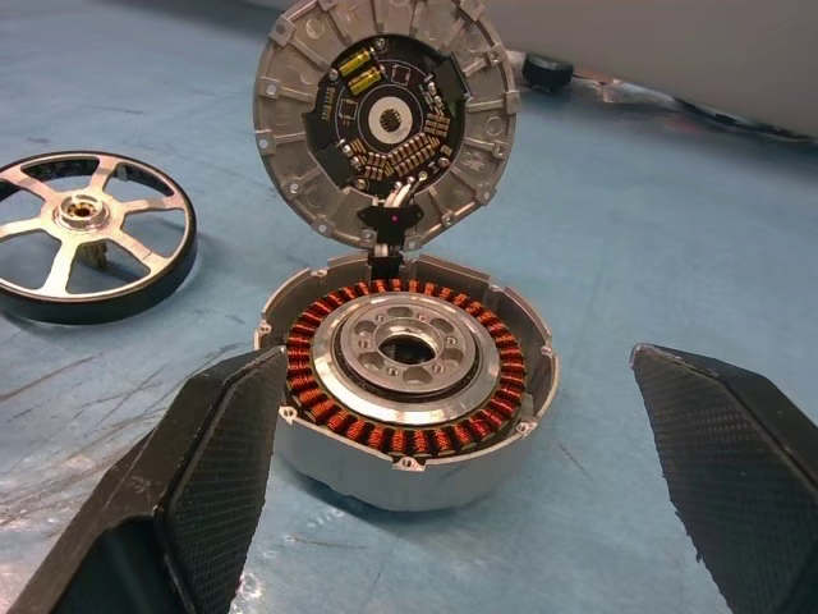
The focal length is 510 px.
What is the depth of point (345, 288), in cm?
19.1
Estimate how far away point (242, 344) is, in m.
0.202
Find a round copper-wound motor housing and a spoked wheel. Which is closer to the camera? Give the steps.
Round copper-wound motor housing: at (413, 473), depth ≈ 13.4 cm
Spoked wheel: at (83, 218), depth ≈ 20.6 cm
Depths: 13.4 < 20.6
Closer: round copper-wound motor housing
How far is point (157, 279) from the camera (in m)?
0.206
